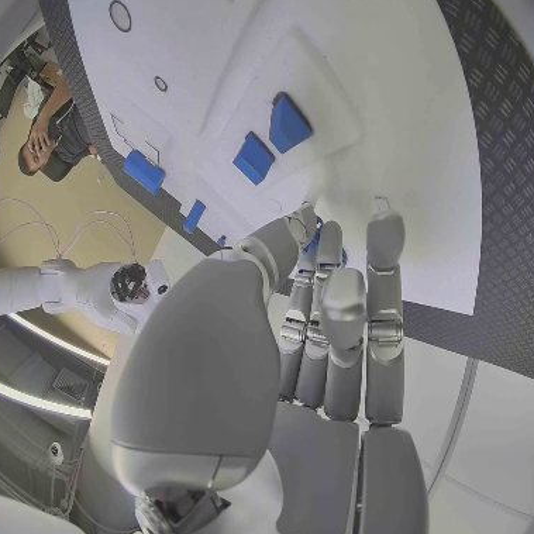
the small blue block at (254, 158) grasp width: 2 centimetres
